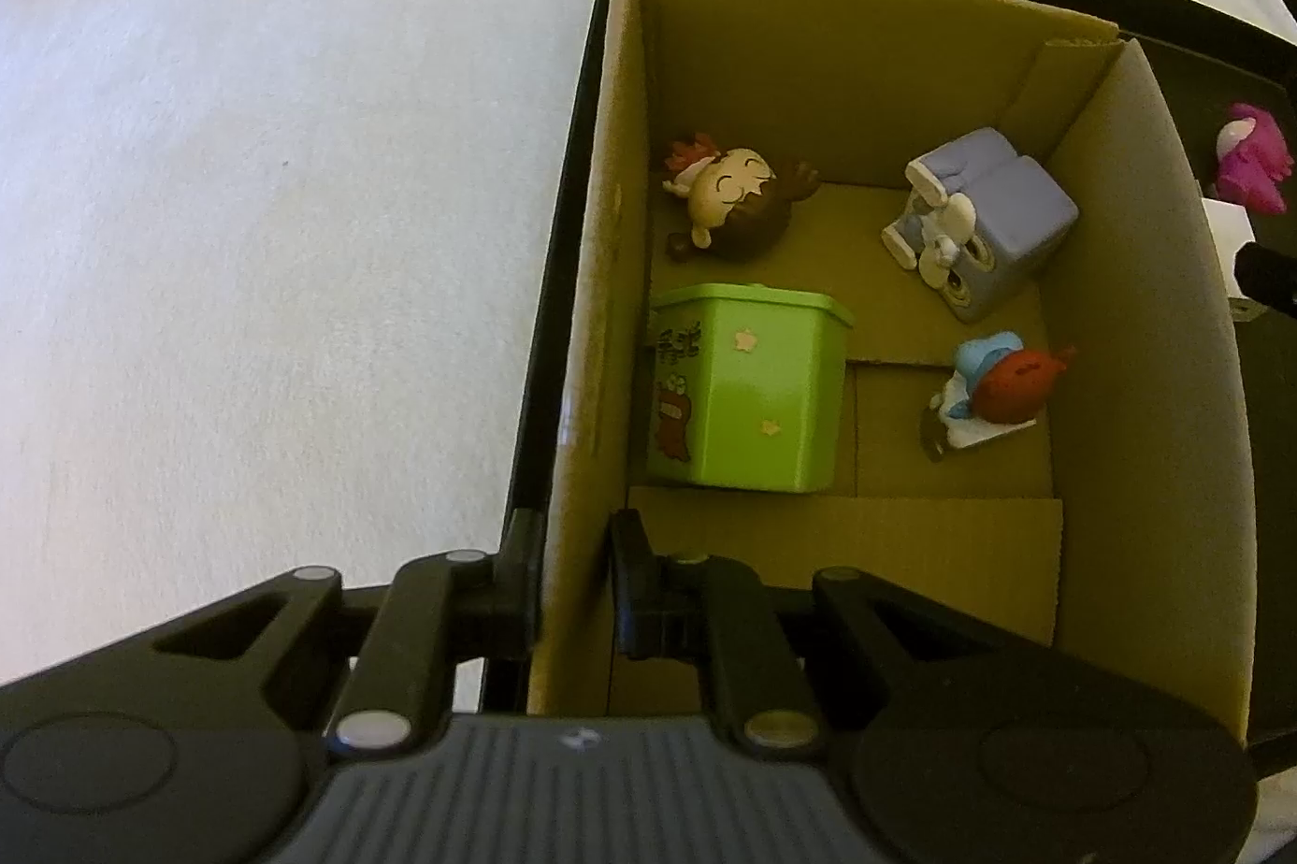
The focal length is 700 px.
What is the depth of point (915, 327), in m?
0.209
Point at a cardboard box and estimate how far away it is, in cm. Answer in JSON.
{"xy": [1150, 390], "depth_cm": 14.0}
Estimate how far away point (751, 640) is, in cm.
7.6
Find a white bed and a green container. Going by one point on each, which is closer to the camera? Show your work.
White bed: pixel (215, 203), depth ≈ 28.6 cm
Green container: pixel (748, 390), depth ≈ 16.3 cm
Comparison: 16.3 < 28.6
Closer to the camera: green container
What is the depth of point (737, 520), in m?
0.192
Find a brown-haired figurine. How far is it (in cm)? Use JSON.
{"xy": [729, 198], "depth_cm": 20.0}
